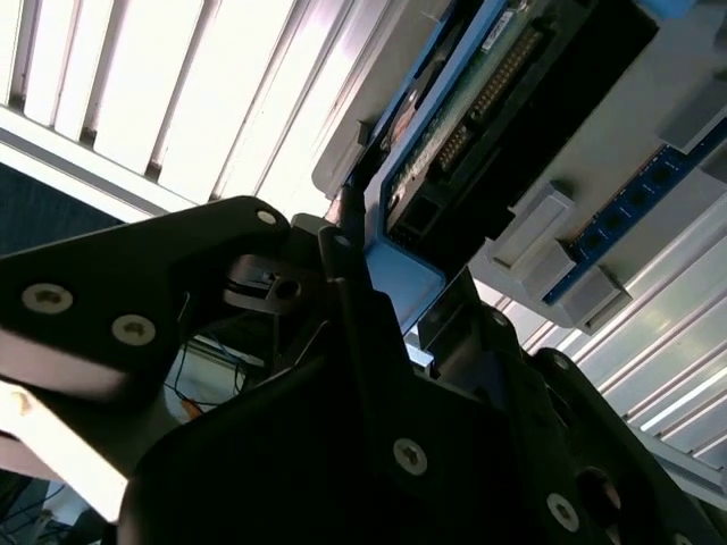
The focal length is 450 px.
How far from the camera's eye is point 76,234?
123.7cm

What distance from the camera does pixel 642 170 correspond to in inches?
9.59

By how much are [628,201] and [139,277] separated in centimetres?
25.0

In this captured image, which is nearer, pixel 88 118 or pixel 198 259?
pixel 198 259

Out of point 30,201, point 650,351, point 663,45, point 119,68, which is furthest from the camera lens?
point 30,201

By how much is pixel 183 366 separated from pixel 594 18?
1.390 meters

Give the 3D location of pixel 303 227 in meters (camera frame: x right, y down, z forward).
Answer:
(-0.016, -0.011, 0.124)

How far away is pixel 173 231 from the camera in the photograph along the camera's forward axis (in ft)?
0.308

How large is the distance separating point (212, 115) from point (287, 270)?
7.05 inches

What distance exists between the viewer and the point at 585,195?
0.257 meters

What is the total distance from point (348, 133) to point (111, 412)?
203 mm

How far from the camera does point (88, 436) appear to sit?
6.3 cm

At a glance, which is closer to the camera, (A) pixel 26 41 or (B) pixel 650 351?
(A) pixel 26 41

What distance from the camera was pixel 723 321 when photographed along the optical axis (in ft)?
1.002

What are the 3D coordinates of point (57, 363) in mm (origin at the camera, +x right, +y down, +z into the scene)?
(-43, 13, 63)

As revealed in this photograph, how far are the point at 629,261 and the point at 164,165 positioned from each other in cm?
29.1

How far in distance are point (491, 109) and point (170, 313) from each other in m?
0.078

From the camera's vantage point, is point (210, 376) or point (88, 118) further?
point (210, 376)

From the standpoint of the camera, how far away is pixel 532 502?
0.223 feet

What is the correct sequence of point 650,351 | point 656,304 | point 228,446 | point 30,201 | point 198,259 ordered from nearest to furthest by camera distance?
point 228,446 → point 198,259 → point 656,304 → point 650,351 → point 30,201

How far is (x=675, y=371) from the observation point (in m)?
0.332

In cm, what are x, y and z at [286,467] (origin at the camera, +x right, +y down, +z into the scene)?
(-1.1, 2.8, 6.3)

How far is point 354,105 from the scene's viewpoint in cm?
23.8
